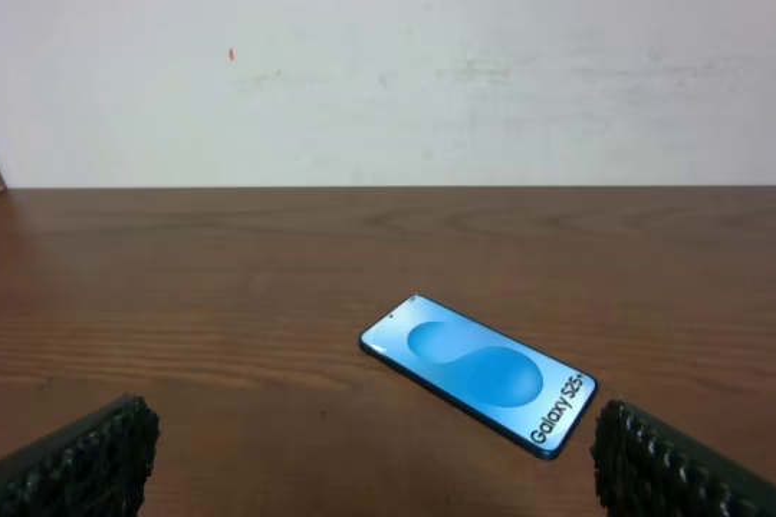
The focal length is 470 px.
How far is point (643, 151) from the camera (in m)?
0.584
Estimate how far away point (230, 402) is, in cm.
31.0
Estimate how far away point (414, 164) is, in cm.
60.3
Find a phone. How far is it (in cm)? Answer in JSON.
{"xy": [523, 392], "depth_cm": 30.3}
